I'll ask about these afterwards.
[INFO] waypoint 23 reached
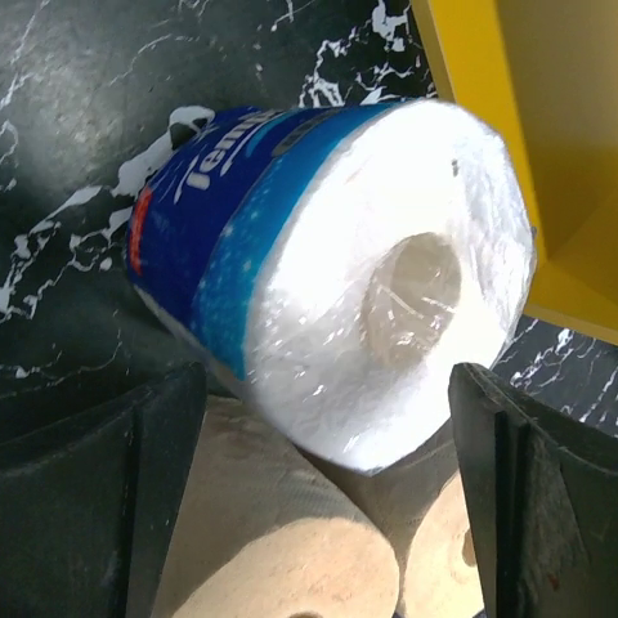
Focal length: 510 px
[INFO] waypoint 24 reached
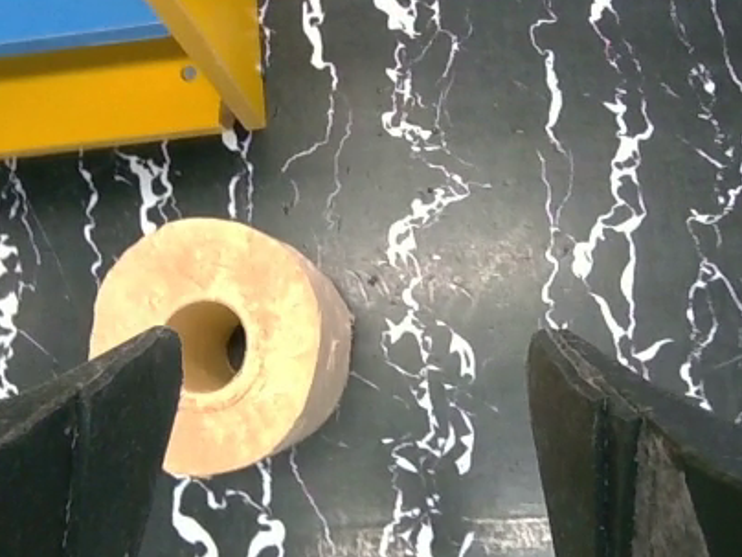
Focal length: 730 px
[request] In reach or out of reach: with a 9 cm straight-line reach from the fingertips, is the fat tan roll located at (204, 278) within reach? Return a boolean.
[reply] False
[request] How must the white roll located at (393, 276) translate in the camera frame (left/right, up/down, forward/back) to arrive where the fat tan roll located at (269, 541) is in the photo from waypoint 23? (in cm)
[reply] 3.6 to the left; 7.7 down; 0.5 forward
